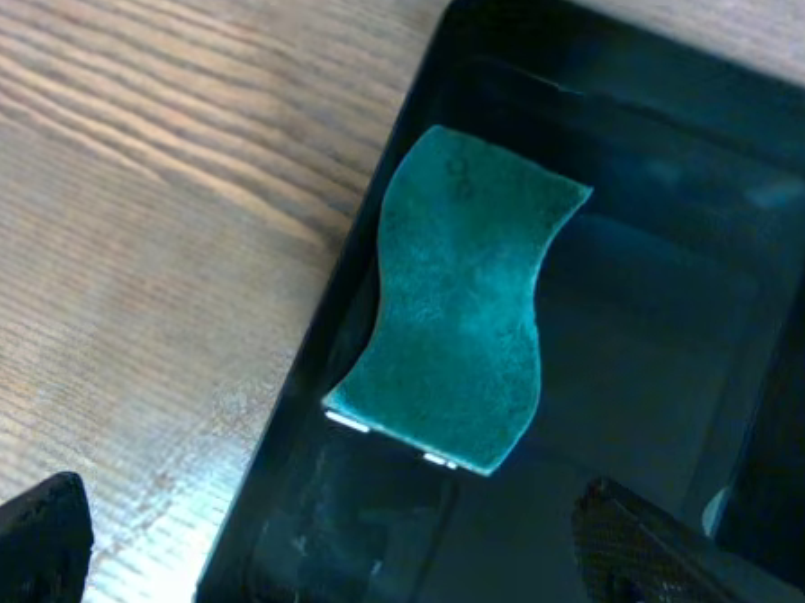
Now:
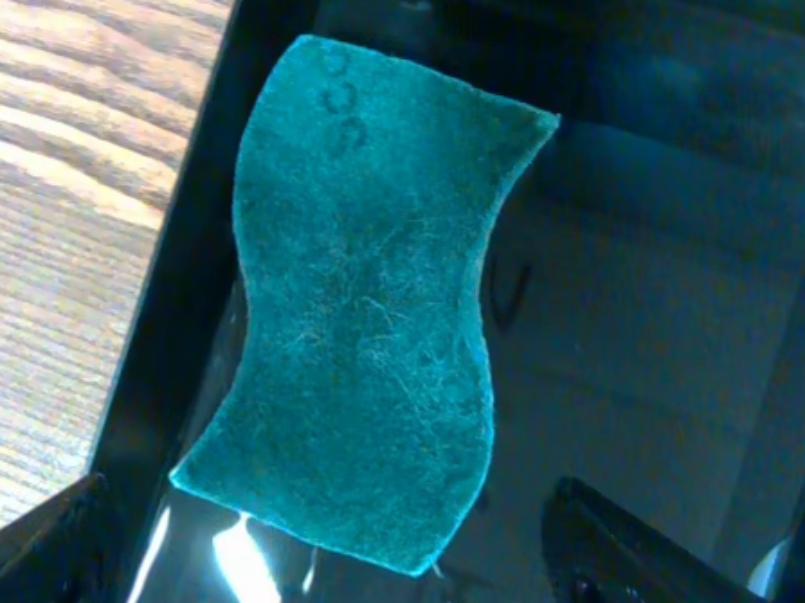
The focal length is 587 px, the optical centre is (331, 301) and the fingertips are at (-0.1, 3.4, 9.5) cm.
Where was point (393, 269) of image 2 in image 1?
[484, 274]
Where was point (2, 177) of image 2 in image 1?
[203, 196]
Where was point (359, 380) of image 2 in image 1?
[459, 342]
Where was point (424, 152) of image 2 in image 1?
[507, 203]
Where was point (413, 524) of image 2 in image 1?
[487, 437]
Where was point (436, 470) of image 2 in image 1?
[504, 404]
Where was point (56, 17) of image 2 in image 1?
[251, 94]
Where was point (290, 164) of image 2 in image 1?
[422, 203]
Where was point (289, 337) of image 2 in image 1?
[412, 312]
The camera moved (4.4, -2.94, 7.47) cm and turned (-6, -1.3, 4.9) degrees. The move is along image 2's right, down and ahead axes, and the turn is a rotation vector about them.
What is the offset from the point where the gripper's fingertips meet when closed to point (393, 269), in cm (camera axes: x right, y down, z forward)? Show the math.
In image 1: (484, 274)
Lens distortion: small
With the camera's turn undone = (484, 274) rotated by (6, 1.3, -4.9) degrees = (495, 198)
Shift in x = 495 - 393 = 102 px
Pixels from centre = 495 - 331 = 164 px
Depth = (focal length * move right - pixels from centre * move ahead) / shift = (587 * 4.4 - 164 * 7.47) / 102 = (2582.8 - 1225.08) / 102 = 1357.72 / 102 = 13.3 cm
Right of the camera = (x - centre x) * depth / focal length = (393 - 331) * 13.3 / 587 = 1.4 cm
Down from the camera = (y - centre y) * depth / focal length = (269 - 301) * 13.3 / 587 = -0.7 cm
From the fingertips = (right, down, depth) - fingertips = (1.4, -0.7, 13.3) - (-0.1, 3.4, 9.5) = (1.5, -4.1, 3.8) cm
Between the fingers? no
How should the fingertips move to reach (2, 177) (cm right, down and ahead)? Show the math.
In image 1: (203, 196)
Lens distortion: small
With the camera's turn undone = (203, 196) rotated by (6, 1.3, -4.9) degrees = (203, 143)
Shift in x = 203 - 2 = 201 px
Pixels from centre = 203 - 331 = -128 px
Depth = (focal length * move right - pixels from centre * move ahead) / shift = (587 * 4.4 - (-128) * 7.47) / 201 = (2582.8 - (-956.16)) / 201 = 3538.96 / 201 = 17.6 cm
Right of the camera ~ -10.0 cm
Down from the camera ~ -3.8 cm
From the fingertips = (right, down, depth) - fingertips = (-10.0, -3.8, 17.6) - (-0.1, 3.4, 9.5) = (-9.9, -7.2, 8.1) cm
Between the fingers? no
